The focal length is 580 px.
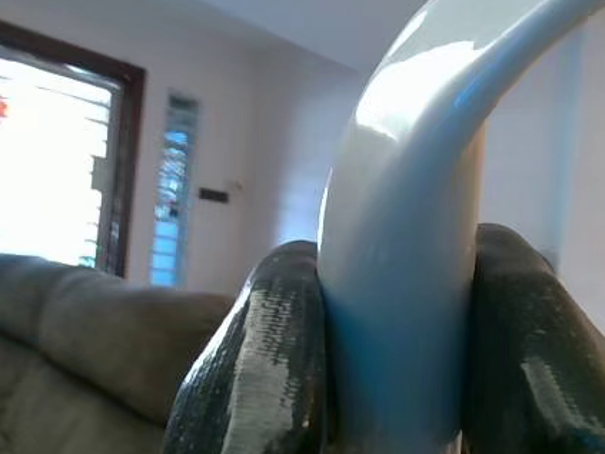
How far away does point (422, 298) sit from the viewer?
7.0cm

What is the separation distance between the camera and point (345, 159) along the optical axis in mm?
74

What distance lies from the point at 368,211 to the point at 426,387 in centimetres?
2.5

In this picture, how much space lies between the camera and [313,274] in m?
0.080

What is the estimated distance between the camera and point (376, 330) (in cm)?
7.2

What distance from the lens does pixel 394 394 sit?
0.248 feet

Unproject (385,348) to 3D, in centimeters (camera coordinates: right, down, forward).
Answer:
(1.1, 1.5, 7.3)

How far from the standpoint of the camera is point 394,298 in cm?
7.0

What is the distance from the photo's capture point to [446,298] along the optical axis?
71 mm

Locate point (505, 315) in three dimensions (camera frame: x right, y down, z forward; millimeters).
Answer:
(24, 10, 67)

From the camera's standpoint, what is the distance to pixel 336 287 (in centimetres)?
7.4

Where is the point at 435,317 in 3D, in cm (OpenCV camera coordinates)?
(1.7, 1.1, 7.1)

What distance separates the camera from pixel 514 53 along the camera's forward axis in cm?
6.3
